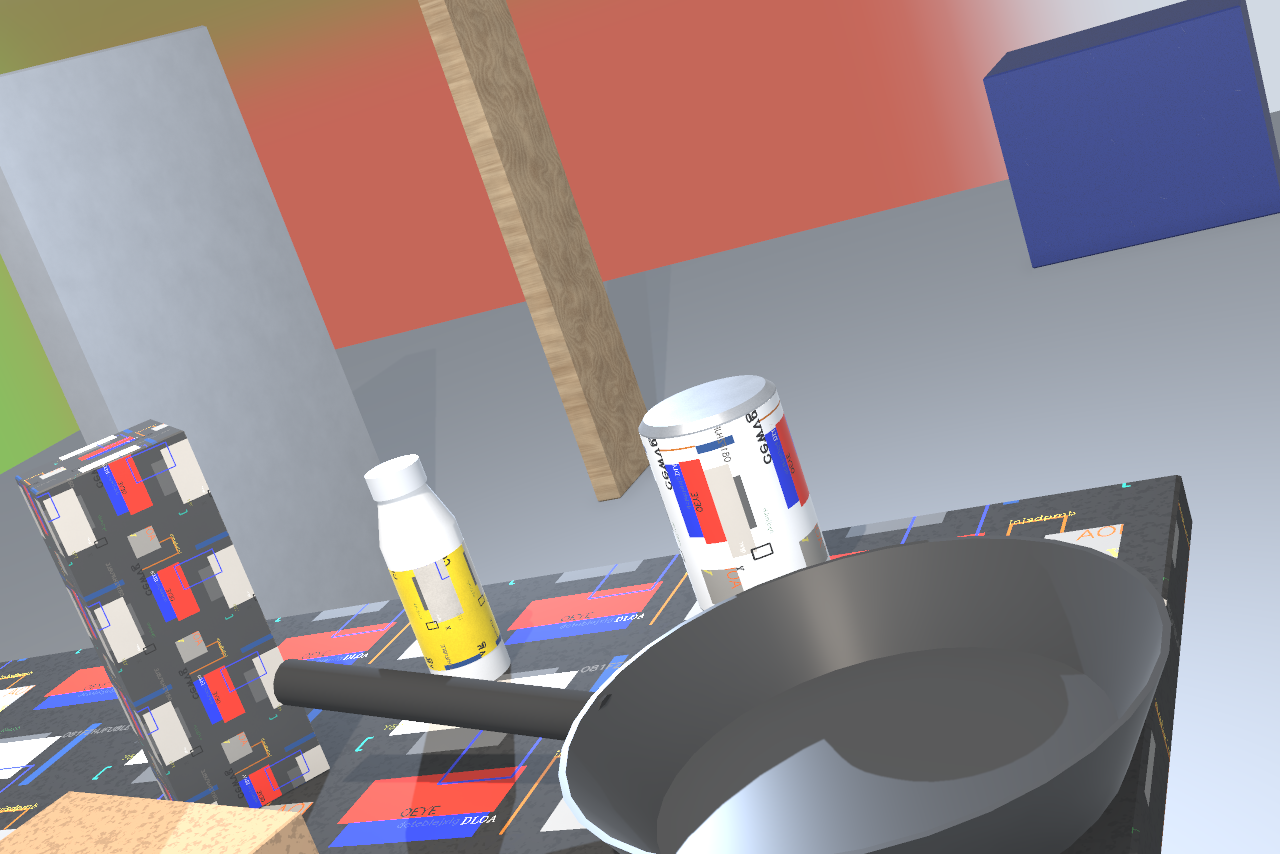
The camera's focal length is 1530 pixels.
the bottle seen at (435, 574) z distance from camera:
79.7cm
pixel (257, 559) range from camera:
251.5cm
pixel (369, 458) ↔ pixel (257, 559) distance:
38.1cm
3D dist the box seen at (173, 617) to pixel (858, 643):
32.6cm
